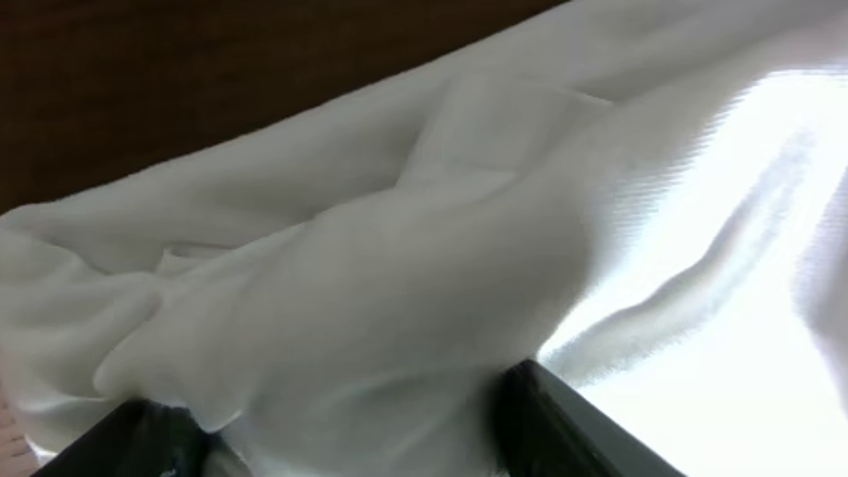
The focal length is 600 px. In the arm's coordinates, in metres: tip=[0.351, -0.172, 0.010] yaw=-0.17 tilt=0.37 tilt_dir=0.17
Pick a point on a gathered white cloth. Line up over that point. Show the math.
Gathered white cloth: pixel (619, 200)
Going straight down, the gripper lands at: (346, 393)
Error right in the image ≈ 0.039 m
Error up in the image ≈ 0.032 m
Image right, in the arm's axes = (cos(yaw), sin(yaw)) = (cos(-0.17), sin(-0.17)) = (0.986, -0.169)
Image up, in the arm's axes = (-sin(yaw), cos(yaw)) = (0.169, 0.986)
Move = error right × image right + error up × image up = 0.039 × (0.986, -0.169) + 0.032 × (0.169, 0.986) = (0.044, 0.025) m
Goal = tip + move = (0.351, -0.172) + (0.044, 0.025) = (0.395, -0.147) m
Distance to move = √(0.044² + 0.025²) = 0.051 m
Lined up already (within 0.02 m)? 0.051 ≥ 0.02, so no
